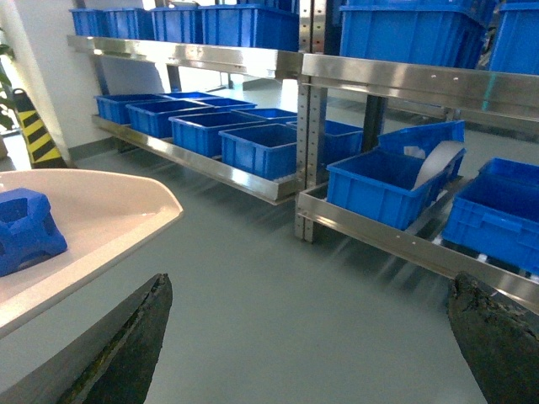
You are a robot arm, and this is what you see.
Along the approach vector, what's the offset from the TCP to the tray seen at [93, 211] in centimetres?
=> 18.8 centimeters.
is the tray seen at [93, 211] left of the jaws
=> Yes.
